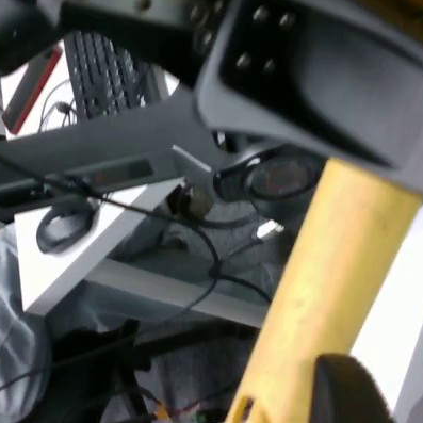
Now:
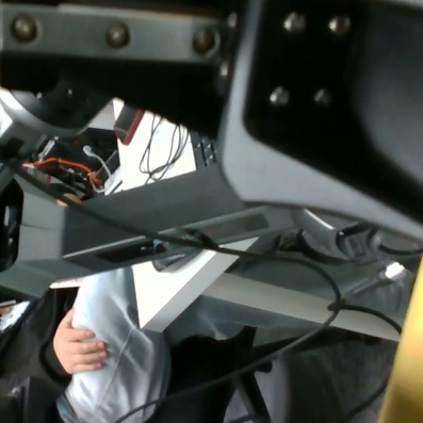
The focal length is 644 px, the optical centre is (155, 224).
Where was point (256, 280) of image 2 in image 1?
[139, 267]
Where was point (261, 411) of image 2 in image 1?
[139, 408]
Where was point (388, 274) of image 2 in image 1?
[259, 234]
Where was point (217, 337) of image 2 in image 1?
[100, 329]
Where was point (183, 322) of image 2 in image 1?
[66, 313]
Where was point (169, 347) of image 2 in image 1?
[51, 341]
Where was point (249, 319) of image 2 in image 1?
[132, 311]
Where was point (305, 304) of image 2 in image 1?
[185, 292]
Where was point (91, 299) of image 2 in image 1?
out of view
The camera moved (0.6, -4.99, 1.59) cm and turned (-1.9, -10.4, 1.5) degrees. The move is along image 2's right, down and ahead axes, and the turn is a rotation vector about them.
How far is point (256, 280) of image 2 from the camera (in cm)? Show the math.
Match in image 1: (139, 267)
Lens distortion: small
With the camera's turn undone = (139, 267) rotated by (1.9, 10.4, -1.5) degrees = (258, 245)
Shift in y = 245 - 280 = -35 px
Pixels from centre = 245 - 224 = 21 px
Depth = (focal length * move down - pixels from centre * move ahead) / shift = (644 * (-4.99) - 21 * 1.59) / (-35) = (-3213.56 - 33.39) / (-35) = -3246.95 / (-35) = 92.8 cm
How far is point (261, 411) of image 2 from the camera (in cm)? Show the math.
Match in image 1: (139, 408)
Lens distortion: small
With the camera's turn undone = (139, 408) rotated by (1.9, 10.4, -1.5) degrees = (261, 386)
Shift in y = 386 - 411 = -25 px
Pixels from centre = 386 - 224 = 162 px
Depth = (focal length * move down - pixels from centre * move ahead) / shift = (644 * (-4.99) - 162 * 1.59) / (-25) = (-3213.56 - 257.58) / (-25) = -3471.14 / (-25) = 138.8 cm
